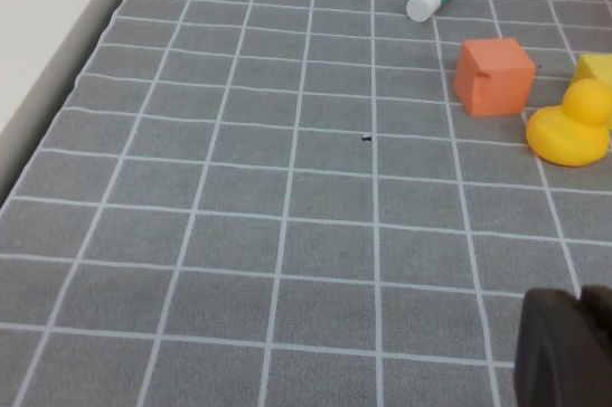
The orange block seen at (496, 71) appears at a camera distance of 42.2 centimeters.
A gripper closing on the orange block seen at (496, 71) needs an opening of about 5.0 centimeters.
